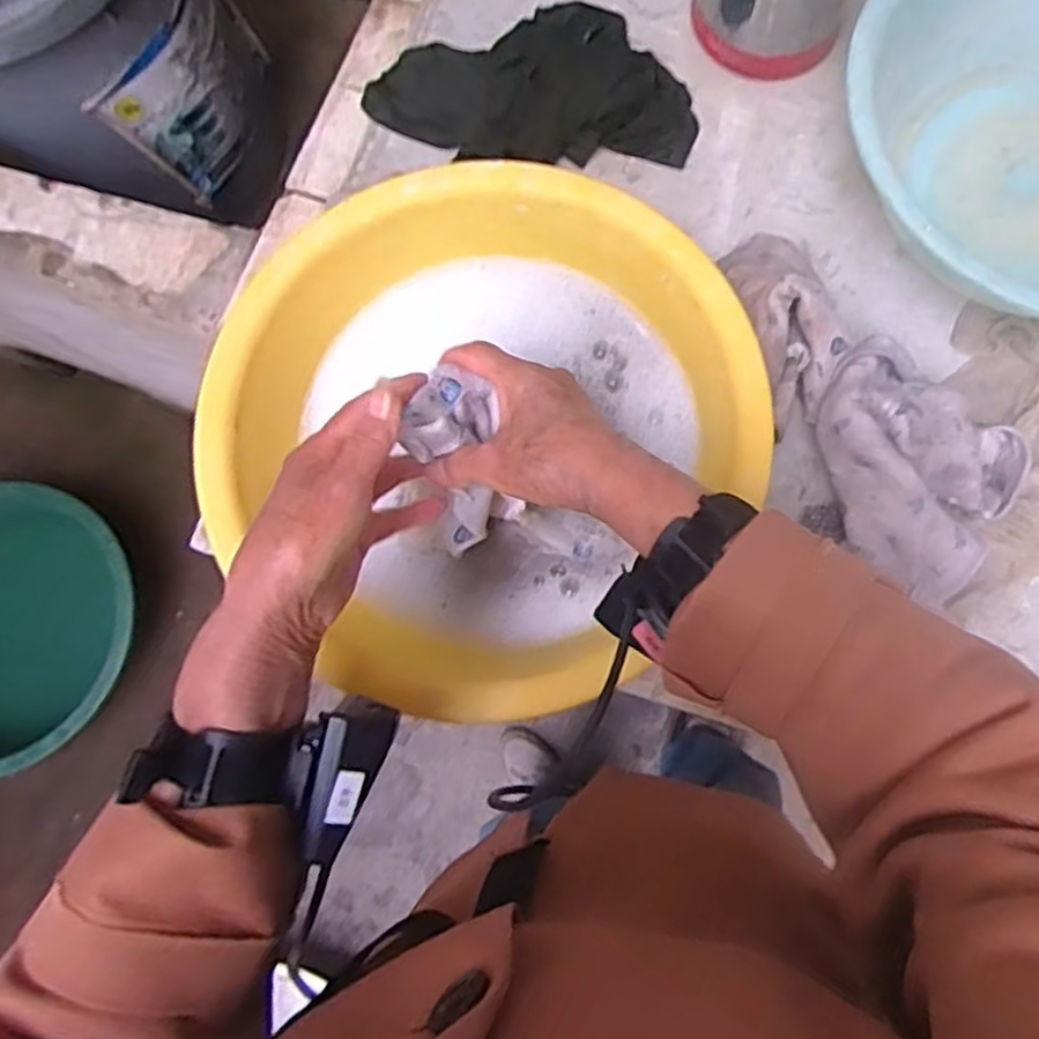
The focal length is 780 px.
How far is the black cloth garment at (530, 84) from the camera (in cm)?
63.7
